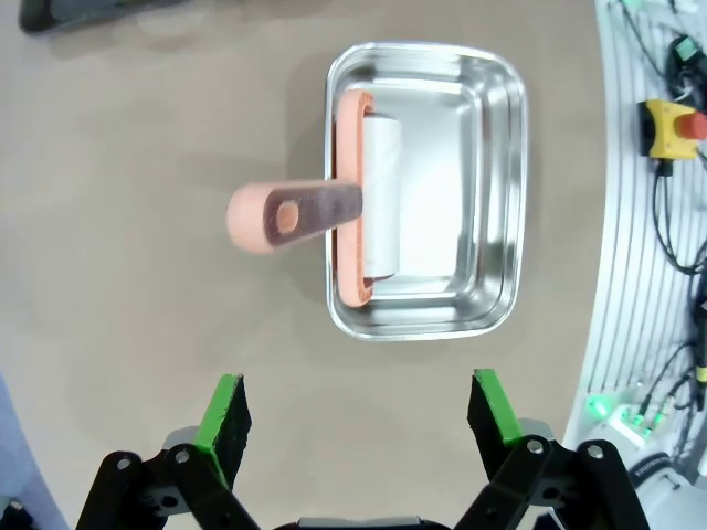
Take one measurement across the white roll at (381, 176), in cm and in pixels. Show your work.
Real size ~ 10.1 cm
Edges: (380, 277), (383, 116)
Size in the image = sqrt((383 - 380)**2 + (277 - 116)**2) = 161 px
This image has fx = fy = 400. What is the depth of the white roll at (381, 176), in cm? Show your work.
Distance from the camera = focal length * real size / size in the image = 400 * 10.1 / 161 = 25.1 cm
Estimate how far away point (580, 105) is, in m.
0.283
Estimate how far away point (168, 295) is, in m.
0.292
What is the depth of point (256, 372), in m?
0.312
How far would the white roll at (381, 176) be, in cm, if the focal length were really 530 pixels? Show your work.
Distance from the camera = focal length * real size / size in the image = 530 * 10.1 / 161 = 33.2 cm
